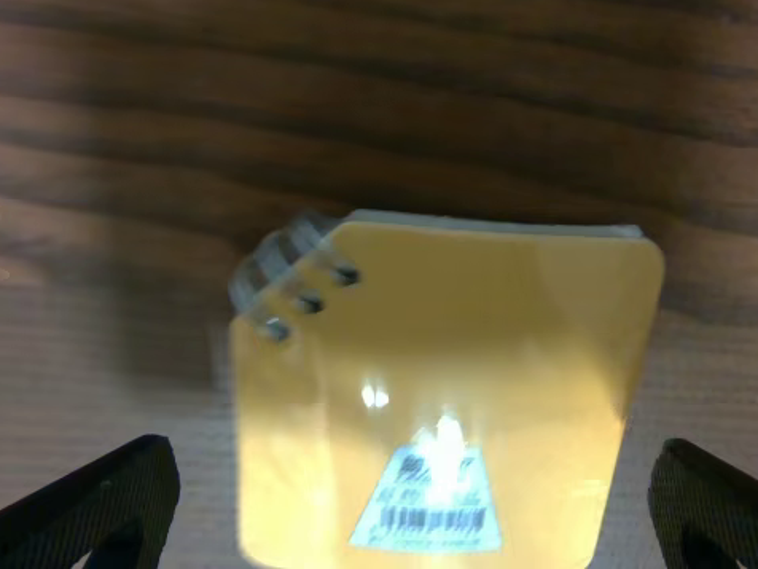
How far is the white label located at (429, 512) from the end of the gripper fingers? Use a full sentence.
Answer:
Measured at the fingertips, my distance to the white label located at (429, 512) is 0.7 in.
